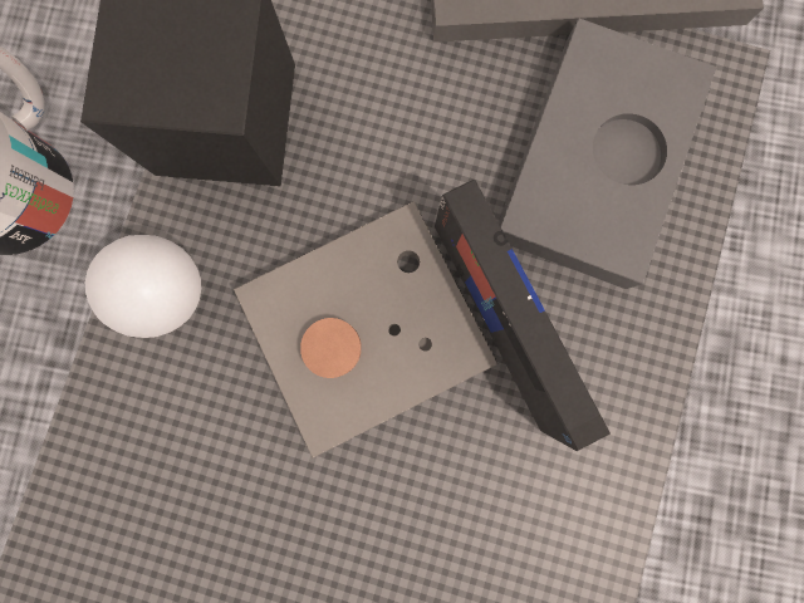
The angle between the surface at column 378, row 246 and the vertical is 90°.
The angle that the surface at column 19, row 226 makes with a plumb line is 2°.
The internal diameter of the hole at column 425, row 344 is 0.8 cm.
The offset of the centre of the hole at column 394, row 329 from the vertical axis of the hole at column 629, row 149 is 17.1 cm.
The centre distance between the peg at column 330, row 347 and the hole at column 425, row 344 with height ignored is 5.3 cm.
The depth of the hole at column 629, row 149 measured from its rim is 0.7 cm.
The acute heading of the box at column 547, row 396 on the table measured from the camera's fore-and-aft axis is 25°.
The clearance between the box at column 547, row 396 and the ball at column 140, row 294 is 13.8 cm.
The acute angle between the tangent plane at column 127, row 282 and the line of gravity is 80°.
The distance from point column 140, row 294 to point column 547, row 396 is 20.6 cm.
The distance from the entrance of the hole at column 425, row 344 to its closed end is 0.7 cm.
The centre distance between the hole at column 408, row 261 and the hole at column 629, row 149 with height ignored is 14.3 cm.
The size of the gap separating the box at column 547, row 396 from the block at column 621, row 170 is 1.0 cm.
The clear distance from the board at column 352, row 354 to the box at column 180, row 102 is 4.9 cm.
